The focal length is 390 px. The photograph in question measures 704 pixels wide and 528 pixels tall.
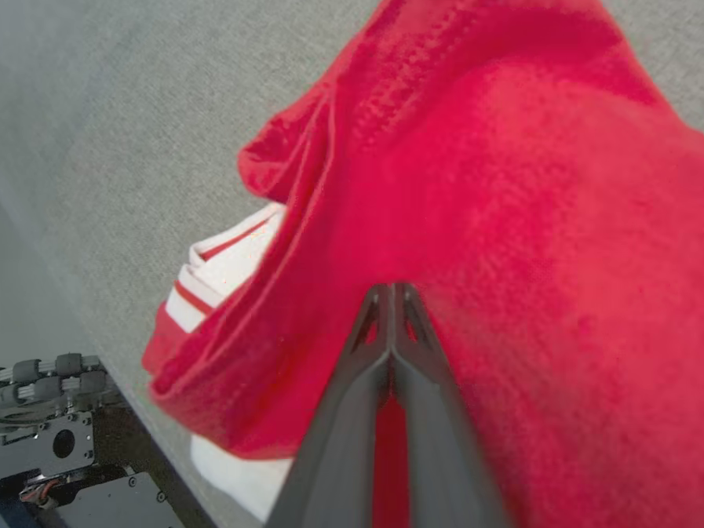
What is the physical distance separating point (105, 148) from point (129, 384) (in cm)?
10.8

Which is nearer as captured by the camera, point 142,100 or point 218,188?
point 218,188

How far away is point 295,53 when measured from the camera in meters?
0.159

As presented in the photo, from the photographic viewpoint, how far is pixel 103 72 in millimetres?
196

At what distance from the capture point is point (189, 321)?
0.418ft

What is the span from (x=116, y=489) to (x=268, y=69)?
0.404m

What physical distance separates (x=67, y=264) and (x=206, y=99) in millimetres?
99

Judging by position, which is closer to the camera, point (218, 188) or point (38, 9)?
point (218, 188)

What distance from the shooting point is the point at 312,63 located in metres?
0.155

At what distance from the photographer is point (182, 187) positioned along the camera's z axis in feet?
0.533

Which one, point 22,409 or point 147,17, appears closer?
point 147,17

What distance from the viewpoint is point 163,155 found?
170 mm

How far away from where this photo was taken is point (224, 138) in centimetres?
16.0

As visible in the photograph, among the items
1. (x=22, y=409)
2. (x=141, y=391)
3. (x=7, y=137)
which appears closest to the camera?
(x=141, y=391)

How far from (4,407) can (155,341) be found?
14.30 inches

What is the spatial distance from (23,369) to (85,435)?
0.282 feet

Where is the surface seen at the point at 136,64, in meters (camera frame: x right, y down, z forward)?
(-0.103, -0.096, 0.188)

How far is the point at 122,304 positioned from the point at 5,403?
32.7 centimetres

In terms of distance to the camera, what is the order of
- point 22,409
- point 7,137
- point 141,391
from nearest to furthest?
1. point 141,391
2. point 7,137
3. point 22,409

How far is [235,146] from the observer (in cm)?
15.6

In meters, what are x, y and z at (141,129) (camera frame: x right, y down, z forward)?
(-0.094, -0.061, 0.178)

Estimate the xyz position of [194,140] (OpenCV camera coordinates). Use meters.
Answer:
(-0.066, -0.052, 0.165)

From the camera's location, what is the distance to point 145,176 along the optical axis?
0.562 feet
